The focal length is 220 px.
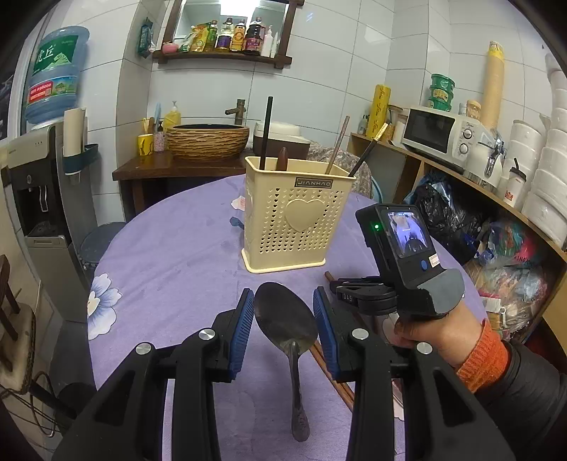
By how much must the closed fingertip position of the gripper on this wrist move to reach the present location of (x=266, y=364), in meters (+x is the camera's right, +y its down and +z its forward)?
(-0.018, 0.098, 0.070)

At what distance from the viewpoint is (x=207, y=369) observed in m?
0.06

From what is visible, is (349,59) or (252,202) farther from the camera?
(349,59)

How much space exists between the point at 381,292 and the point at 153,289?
0.27 m

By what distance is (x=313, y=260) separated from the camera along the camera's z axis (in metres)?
0.35

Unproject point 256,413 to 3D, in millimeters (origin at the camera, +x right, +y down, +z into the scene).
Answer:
(-26, 162, 152)

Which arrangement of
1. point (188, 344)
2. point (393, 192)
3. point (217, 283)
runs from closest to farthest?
point (188, 344) → point (217, 283) → point (393, 192)

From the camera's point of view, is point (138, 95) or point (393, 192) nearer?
point (138, 95)

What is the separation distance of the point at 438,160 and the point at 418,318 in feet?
3.23

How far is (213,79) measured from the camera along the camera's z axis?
921mm

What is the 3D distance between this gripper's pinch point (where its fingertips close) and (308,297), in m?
0.17

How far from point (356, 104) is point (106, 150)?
4.775 feet

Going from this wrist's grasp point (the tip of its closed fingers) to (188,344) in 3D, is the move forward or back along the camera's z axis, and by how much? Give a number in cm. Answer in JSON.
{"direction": "back", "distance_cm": 6.4}

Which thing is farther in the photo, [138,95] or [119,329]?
[138,95]

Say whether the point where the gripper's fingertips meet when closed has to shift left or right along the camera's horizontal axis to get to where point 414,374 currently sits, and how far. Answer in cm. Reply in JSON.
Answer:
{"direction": "right", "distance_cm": 4.3}

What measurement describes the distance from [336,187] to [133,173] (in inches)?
31.34

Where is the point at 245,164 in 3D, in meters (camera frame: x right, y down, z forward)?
(-0.158, -0.296, 0.838)

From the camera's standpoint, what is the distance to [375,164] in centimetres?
136.7

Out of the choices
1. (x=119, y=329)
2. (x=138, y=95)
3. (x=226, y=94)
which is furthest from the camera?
(x=226, y=94)

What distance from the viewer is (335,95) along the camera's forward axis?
1.14 metres

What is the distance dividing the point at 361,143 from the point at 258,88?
2.569 feet

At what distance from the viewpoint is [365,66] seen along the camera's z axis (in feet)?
3.43

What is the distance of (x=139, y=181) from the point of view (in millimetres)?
723

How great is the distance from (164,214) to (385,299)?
0.43 m

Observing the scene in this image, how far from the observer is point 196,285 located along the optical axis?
0.27 m

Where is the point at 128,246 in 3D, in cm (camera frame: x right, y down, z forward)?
(-27.1, 1.5, 30.7)

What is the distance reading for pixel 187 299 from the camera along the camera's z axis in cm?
25.2
